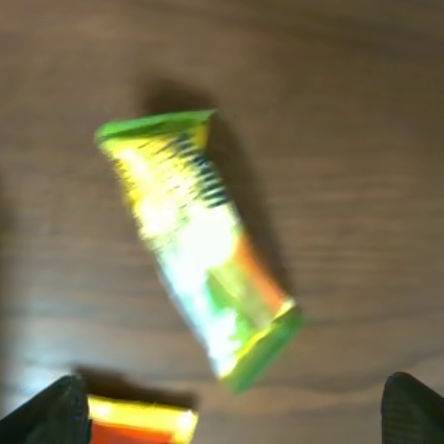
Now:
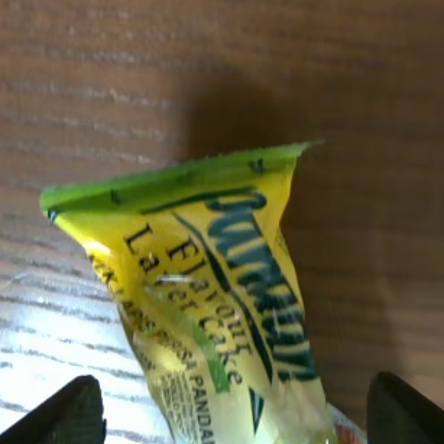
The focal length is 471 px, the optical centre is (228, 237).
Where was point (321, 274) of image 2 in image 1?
[225, 183]
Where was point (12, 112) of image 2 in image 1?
[51, 110]
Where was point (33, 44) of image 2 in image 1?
[62, 74]
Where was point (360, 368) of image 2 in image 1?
[252, 233]
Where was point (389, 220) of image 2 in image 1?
[254, 152]
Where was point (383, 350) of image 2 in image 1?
[262, 222]
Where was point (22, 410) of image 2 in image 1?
[63, 285]
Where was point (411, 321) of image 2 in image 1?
[273, 204]
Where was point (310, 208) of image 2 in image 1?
[214, 150]
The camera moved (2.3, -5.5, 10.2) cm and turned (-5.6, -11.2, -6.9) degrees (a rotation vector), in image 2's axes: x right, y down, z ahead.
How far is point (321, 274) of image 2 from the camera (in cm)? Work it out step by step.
Same point in image 1: (225, 183)
Lens distortion: small
Without the rotation = (225, 183) rotated by (5.6, 11.2, 6.9) degrees = (328, 140)
Parallax in y = 140 − 274 = -134 px
Pixels from centre = 140 − 237 = -97 px
Depth = (focal length × move down − pixels from centre × move ahead) ÷ parallax = (471 × (-5.5) − (-97) × 10.2) ÷ (-134) = (-2590.5 − (-989.4)) ÷ (-134) = -1601.1 ÷ (-134) = 11.9 cm
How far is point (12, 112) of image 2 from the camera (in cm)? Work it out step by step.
Same point in image 1: (51, 110)
Lens distortion: small
Without the rotation = (51, 110) rotated by (5.6, 11.2, 6.9) degrees = (165, 52)
Parallax in x = 165 − 12 = 153 px
Pixels from centre = 165 − 228 = -63 px
Depth = (focal length × move right − pixels from centre × move ahead) ÷ parallax = (471 × 2.3 − (-63) × 10.2) ÷ 153 = (1083.3 − (-642.6)) ÷ 153 = 1725.9 ÷ 153 = 11.3 cm
